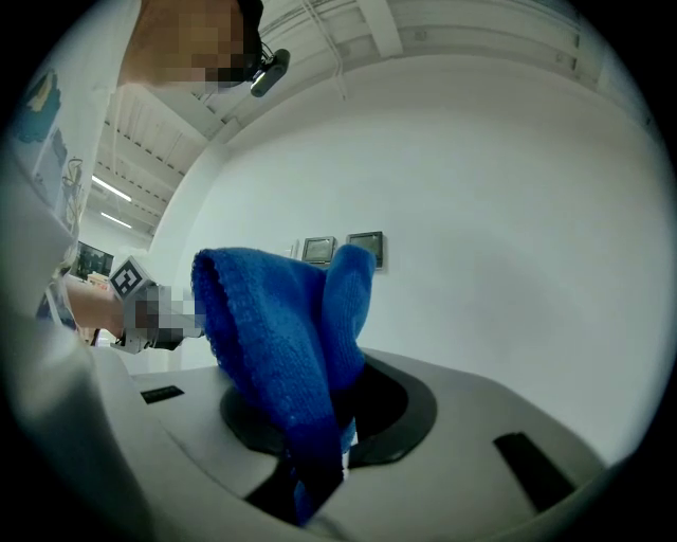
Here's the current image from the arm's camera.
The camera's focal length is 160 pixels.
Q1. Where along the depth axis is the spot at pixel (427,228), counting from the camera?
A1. 29.7 cm

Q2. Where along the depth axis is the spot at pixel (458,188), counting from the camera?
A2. 28.3 cm

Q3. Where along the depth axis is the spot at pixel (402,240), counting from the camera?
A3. 31.5 cm

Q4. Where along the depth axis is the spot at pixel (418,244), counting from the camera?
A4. 29.7 cm

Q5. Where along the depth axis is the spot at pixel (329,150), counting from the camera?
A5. 54.8 cm

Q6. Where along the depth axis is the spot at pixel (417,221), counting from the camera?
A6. 31.2 cm

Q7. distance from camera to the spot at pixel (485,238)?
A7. 23.4 cm

